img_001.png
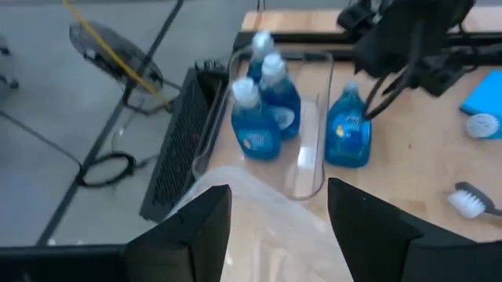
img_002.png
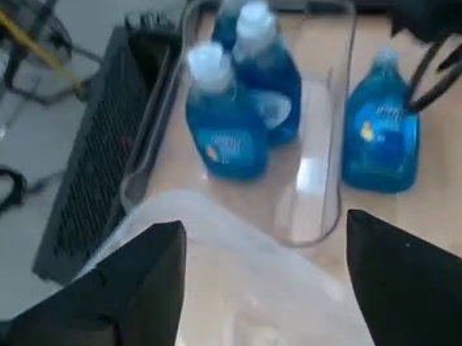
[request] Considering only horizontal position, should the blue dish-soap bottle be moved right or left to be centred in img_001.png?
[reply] left
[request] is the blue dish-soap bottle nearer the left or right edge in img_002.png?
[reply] right
